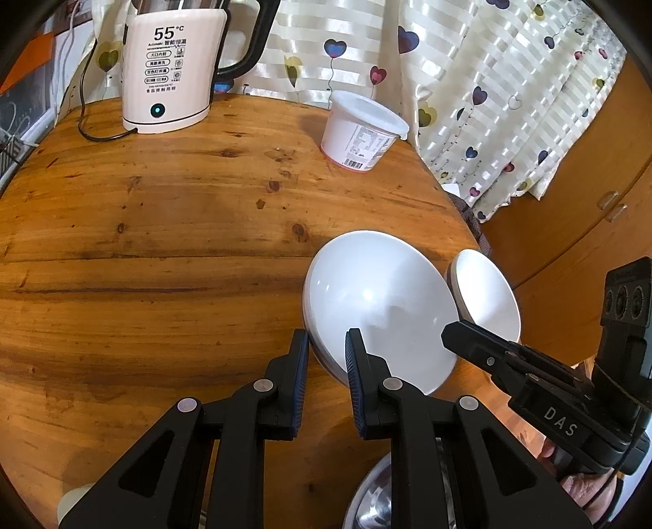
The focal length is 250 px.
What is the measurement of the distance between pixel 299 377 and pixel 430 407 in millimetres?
48

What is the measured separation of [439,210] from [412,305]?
272 mm

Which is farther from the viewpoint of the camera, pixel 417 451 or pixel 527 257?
pixel 527 257

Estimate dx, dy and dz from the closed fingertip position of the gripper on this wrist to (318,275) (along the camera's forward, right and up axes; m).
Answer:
(0.013, -0.003, 0.033)

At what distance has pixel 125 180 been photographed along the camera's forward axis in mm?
193

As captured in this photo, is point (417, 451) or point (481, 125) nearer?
point (417, 451)

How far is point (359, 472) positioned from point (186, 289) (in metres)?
0.193

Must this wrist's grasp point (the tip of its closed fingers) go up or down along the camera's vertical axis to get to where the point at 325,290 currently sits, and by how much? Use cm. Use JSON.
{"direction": "up", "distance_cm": 2.4}

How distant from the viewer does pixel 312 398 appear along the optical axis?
0.165m

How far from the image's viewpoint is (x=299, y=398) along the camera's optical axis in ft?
0.262

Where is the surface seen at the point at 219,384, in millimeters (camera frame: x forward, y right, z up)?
(146, -71, -76)

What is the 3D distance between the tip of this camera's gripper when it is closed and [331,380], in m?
0.066

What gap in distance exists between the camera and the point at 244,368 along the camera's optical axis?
0.522 ft

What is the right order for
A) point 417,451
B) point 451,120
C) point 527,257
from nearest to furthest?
point 417,451, point 451,120, point 527,257

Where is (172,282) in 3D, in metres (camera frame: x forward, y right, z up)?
(0.169, -0.117, -0.007)

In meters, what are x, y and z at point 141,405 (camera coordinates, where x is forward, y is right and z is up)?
(0.116, -0.121, -0.088)

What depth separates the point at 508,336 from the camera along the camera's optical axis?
202mm

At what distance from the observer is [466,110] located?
0.550 metres

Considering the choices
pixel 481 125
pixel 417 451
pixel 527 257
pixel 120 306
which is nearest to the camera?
pixel 417 451

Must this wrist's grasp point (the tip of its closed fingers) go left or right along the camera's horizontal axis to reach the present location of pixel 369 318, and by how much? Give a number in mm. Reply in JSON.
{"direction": "right", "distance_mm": 33}

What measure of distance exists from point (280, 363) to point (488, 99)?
2.876 ft

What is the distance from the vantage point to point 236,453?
0.160 ft

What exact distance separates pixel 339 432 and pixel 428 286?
0.128 metres

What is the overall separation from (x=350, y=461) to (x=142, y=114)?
0.440 metres

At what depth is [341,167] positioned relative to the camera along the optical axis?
1.095 ft

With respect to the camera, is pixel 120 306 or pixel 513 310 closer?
pixel 120 306

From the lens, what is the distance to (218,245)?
201 millimetres
